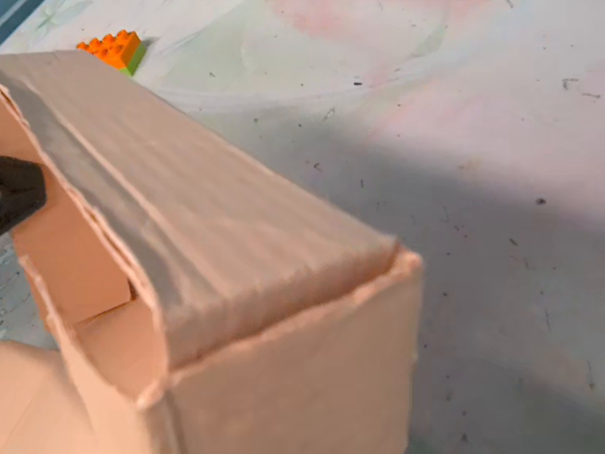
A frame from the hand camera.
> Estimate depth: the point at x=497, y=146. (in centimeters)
That's 26.1 centimeters.
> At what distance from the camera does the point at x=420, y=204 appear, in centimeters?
About 25.4 centimeters from the camera.
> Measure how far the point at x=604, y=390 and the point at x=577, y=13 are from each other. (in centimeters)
About 18.2 centimeters apart.
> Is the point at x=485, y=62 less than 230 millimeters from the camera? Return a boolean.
False
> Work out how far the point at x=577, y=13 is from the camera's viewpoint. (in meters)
It's roughly 0.295 meters from the lens.
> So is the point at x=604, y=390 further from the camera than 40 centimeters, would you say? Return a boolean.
False
